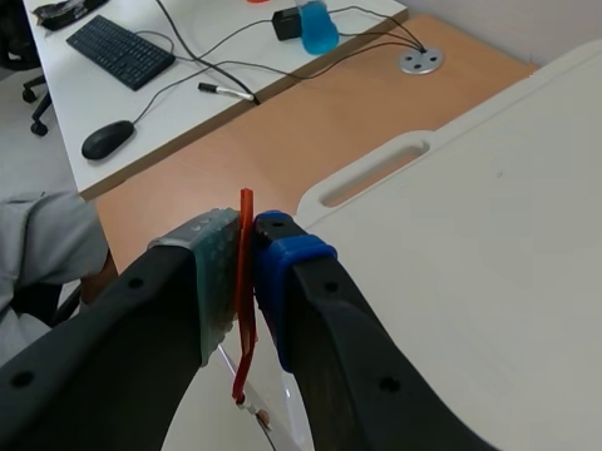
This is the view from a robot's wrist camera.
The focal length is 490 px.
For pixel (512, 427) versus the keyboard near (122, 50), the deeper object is the keyboard near (122, 50).
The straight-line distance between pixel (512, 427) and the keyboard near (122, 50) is 1106 mm.
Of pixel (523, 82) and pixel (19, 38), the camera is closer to pixel (523, 82).
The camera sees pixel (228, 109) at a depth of 880 mm.
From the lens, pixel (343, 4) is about 991 mm away.
